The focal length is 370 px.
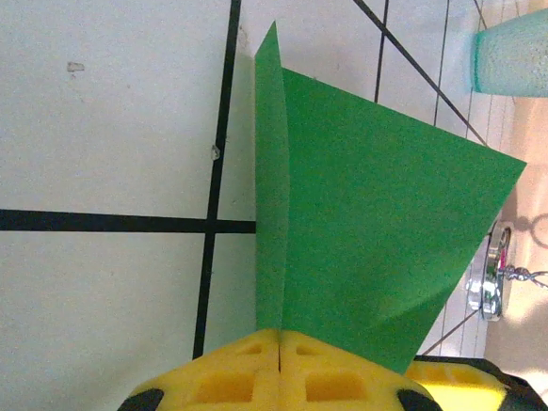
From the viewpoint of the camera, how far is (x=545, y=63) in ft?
0.951

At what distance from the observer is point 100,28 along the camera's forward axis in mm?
78

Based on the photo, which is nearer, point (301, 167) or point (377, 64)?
point (301, 167)

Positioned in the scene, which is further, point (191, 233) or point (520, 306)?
point (520, 306)

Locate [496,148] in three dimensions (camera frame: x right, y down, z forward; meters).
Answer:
(0.285, -0.073, 0.477)

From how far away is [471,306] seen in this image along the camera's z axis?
0.456m

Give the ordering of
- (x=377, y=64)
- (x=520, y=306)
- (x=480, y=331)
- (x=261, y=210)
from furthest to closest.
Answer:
(x=520, y=306)
(x=480, y=331)
(x=377, y=64)
(x=261, y=210)

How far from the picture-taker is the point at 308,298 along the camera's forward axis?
0.130 metres

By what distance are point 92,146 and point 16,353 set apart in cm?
4.4

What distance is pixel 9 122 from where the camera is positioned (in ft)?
0.219

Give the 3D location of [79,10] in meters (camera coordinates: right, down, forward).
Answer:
(-0.039, -0.039, 0.075)

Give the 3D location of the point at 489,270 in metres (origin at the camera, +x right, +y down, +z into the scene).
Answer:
(0.286, 0.086, 0.492)

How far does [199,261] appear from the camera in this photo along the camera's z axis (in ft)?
0.344

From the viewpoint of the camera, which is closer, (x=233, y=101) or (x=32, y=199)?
(x=32, y=199)

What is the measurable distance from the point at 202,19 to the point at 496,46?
12.06 inches

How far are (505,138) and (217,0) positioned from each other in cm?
54.4

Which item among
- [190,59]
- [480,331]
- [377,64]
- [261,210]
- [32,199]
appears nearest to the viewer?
[32,199]

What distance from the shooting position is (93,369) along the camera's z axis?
0.272 ft

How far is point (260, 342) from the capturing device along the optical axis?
82 millimetres

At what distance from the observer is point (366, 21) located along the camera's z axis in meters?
0.170

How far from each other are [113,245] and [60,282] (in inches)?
0.52

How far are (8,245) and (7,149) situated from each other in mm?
18
